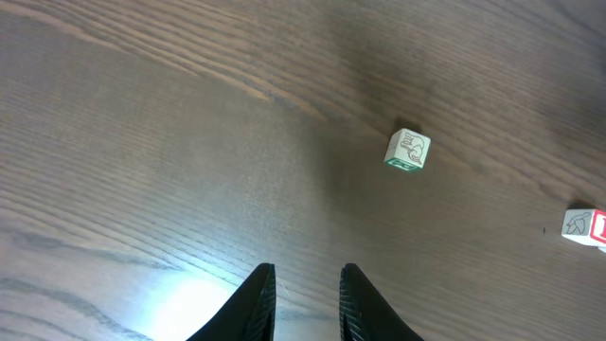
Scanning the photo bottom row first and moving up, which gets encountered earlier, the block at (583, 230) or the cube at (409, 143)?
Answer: the block
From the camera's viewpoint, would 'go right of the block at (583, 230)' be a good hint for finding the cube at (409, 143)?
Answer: no
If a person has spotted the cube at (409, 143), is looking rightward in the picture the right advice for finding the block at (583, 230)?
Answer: yes
